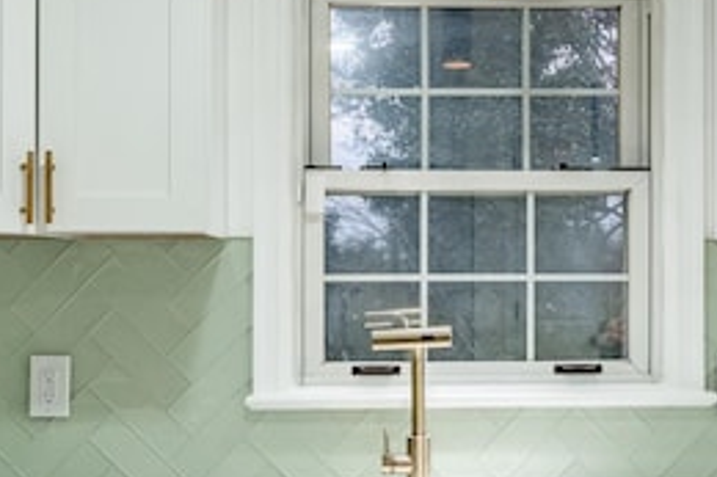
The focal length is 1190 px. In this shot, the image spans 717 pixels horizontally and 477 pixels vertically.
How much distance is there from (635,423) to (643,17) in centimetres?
94

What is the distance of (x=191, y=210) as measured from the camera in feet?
7.31

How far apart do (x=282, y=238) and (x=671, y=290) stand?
0.88 m

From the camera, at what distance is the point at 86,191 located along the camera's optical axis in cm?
222

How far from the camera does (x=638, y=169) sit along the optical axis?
273 cm

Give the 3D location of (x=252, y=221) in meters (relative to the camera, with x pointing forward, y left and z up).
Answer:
(2.58, 0.23, 0.03)

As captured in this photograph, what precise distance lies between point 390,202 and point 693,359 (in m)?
0.77

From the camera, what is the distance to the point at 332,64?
9.04 feet

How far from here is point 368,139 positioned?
275 centimetres

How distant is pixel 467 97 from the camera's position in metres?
2.75

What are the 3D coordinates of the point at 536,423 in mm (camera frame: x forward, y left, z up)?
(2557, -386, -401)

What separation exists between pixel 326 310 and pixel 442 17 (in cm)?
72

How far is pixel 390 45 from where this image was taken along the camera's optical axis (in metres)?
2.76

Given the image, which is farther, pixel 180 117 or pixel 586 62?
pixel 586 62

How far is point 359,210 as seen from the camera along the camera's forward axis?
8.99 feet

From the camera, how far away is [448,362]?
8.94ft

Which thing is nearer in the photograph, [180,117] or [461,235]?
[180,117]

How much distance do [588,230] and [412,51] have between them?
581 mm

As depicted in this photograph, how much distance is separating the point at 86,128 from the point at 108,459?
0.74 m

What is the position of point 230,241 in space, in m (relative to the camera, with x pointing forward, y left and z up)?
(2.58, 0.27, -0.01)
